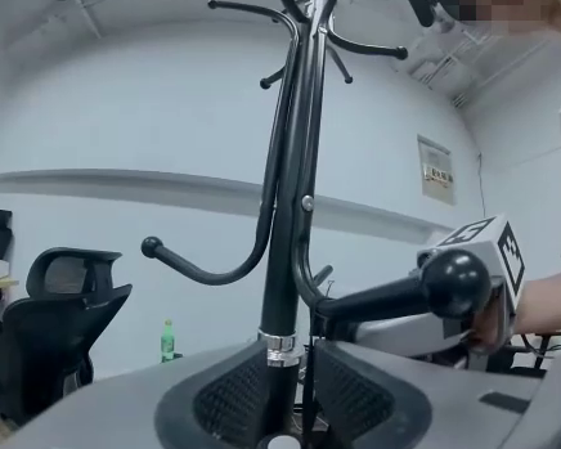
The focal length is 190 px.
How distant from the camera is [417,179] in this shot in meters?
1.27

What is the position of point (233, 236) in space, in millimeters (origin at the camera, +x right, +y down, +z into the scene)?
(-278, 66, 1131)

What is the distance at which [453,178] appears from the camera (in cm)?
134.7

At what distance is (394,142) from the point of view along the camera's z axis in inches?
51.25

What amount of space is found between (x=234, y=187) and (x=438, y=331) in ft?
3.85

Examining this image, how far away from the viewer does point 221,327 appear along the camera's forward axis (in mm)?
1011

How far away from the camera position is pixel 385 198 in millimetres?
1202

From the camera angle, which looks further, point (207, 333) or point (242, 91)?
point (242, 91)

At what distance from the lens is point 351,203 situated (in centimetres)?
118.7

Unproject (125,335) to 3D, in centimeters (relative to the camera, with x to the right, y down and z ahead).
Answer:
(-98.3, 66.3, 91.0)

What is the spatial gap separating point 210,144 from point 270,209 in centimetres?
112.9

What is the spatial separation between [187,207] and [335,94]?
1309 millimetres

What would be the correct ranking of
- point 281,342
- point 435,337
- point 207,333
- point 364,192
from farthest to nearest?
point 364,192 → point 207,333 → point 281,342 → point 435,337

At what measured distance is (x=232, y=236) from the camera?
113.0cm

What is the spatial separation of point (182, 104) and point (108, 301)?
1230mm

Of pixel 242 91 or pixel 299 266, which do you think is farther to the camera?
pixel 242 91

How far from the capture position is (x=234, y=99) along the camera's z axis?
1.19 meters

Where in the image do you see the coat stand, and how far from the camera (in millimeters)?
[286,243], 155 millimeters
